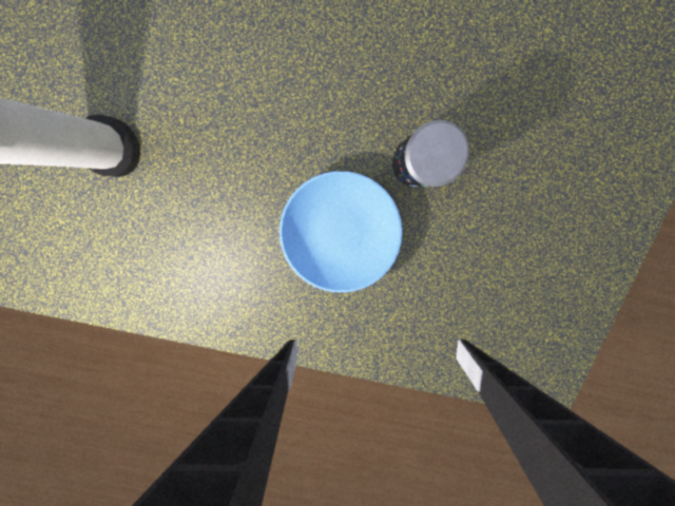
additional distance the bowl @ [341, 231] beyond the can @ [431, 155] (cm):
13.2
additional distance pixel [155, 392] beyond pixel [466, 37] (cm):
92.1
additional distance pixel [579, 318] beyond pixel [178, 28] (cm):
8.0
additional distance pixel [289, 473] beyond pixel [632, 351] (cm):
23.1
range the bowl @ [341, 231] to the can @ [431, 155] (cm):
18.5
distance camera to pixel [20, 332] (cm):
125.1
